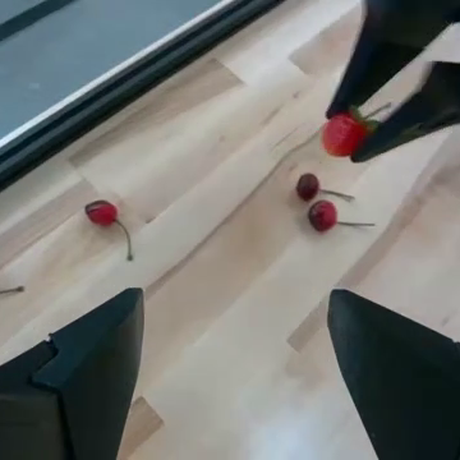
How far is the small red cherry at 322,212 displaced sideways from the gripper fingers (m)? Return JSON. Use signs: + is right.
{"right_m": 0.082}
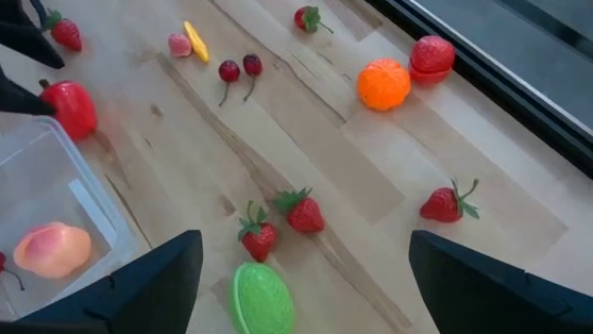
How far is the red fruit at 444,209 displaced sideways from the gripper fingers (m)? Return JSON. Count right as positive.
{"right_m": 0.128}
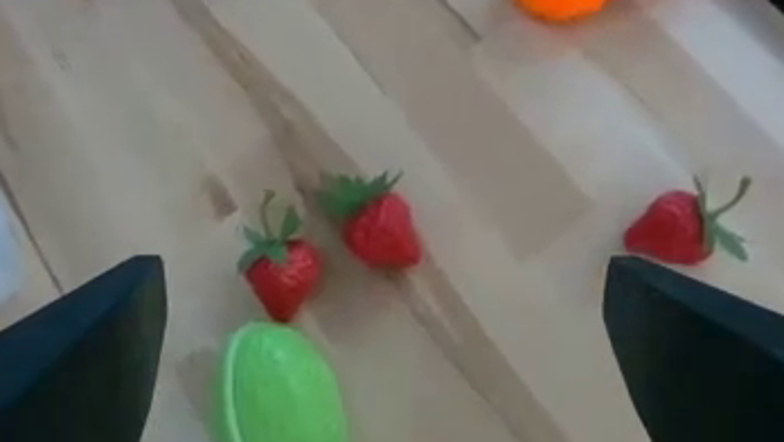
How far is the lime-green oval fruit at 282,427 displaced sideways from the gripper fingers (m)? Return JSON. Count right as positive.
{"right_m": -0.030}
